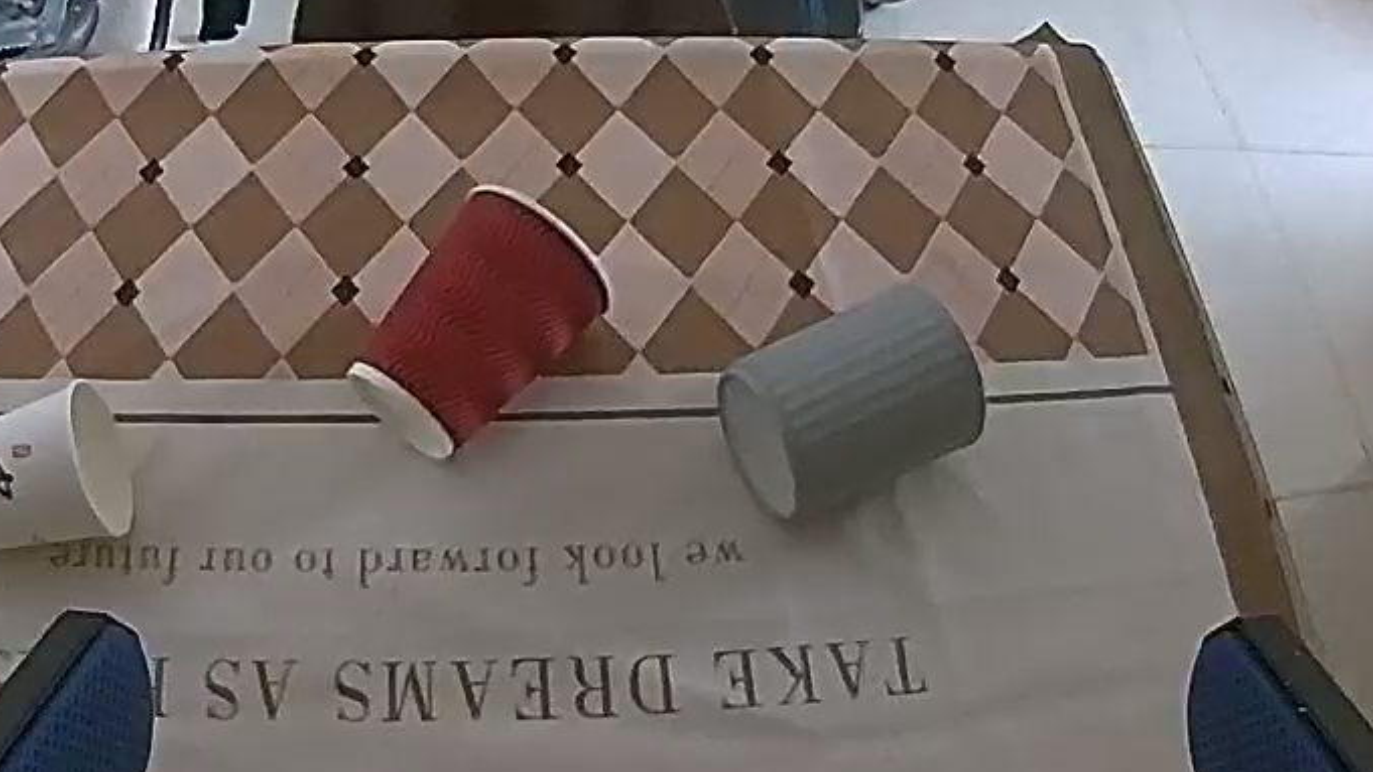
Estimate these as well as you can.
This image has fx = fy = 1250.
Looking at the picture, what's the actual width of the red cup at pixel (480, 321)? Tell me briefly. About 76 millimetres.
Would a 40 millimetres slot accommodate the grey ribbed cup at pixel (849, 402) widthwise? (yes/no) no
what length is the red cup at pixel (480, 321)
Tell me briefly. About 118 millimetres, I think.
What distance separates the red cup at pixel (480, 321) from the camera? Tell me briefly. Depth: 544 millimetres.
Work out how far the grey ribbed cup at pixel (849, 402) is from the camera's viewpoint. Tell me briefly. Estimated at 529 millimetres.
